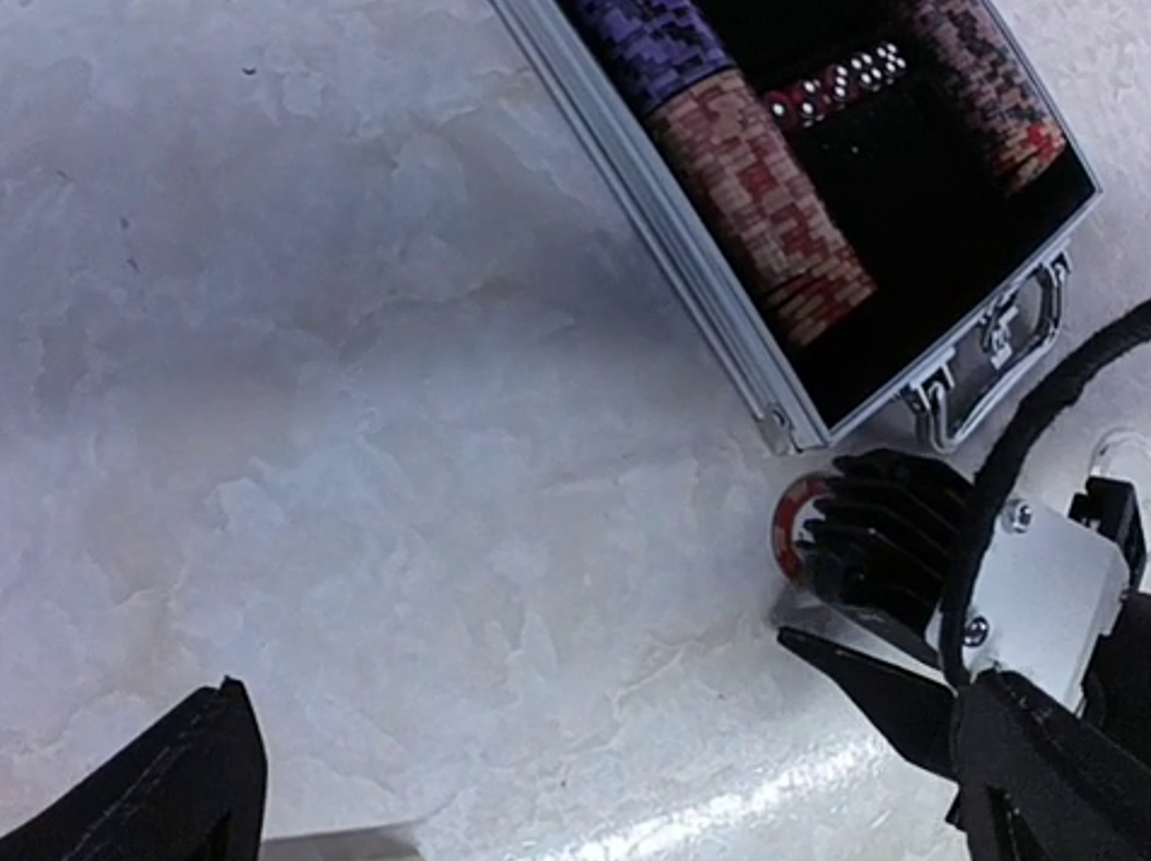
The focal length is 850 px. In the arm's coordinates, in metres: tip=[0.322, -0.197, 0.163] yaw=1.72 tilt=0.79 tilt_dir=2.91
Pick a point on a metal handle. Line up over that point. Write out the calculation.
Metal handle: pixel (944, 430)
Spot straight below the gripper: (421, 624)
Gap right in the image ≈ 0.184 m
Gap up in the image ≈ 0.058 m
Image right, in the arm's axes = (cos(yaw), sin(yaw)) = (cos(1.72), sin(1.72)) = (-0.149, 0.989)
Image up, in the arm's axes = (-sin(yaw), cos(yaw)) = (-0.989, -0.149)
Move = gap right × image right + gap up × image up = 0.184 × (-0.149, 0.989) + 0.058 × (-0.989, -0.149) = (-0.085, 0.173) m
Goal = tip + move = (0.322, -0.197) + (-0.085, 0.173) = (0.237, -0.024) m
Distance to move = √((-0.085)² + 0.173²) = 0.193 m
Lined up to begin with (within 0.02 m)? 0.193 ≥ 0.02, so no
